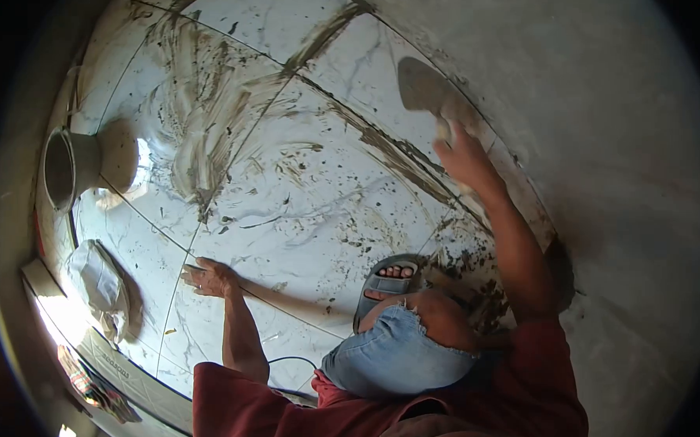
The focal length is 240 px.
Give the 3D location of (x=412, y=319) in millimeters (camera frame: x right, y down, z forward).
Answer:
(65, 106, 231)

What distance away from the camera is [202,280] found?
50.2 cm

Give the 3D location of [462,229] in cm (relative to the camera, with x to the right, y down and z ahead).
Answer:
(30.9, 3.1, 61.3)

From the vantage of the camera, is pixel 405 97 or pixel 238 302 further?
pixel 238 302

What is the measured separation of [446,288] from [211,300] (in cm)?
67.4

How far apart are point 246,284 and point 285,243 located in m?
0.162

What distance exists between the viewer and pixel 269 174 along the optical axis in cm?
50.6

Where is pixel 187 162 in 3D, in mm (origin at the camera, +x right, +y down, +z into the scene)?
(-387, -135, 468)

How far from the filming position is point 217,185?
0.494 metres

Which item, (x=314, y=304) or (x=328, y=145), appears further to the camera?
(x=314, y=304)

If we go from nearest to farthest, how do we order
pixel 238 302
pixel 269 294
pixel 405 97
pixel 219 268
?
pixel 405 97 < pixel 238 302 < pixel 219 268 < pixel 269 294

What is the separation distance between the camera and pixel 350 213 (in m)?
0.554

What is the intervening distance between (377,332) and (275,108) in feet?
1.554

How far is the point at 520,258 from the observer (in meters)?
0.266

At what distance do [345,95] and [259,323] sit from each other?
0.623 metres

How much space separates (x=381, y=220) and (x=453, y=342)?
0.390m

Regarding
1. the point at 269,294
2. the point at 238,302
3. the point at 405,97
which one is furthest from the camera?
the point at 269,294

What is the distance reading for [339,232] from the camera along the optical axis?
0.561m

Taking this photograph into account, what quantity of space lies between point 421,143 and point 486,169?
25.9cm

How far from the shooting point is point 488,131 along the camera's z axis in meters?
0.549

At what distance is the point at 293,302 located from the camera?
0.591 metres

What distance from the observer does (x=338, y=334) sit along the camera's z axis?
0.632 m

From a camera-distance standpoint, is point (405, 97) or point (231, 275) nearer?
point (405, 97)
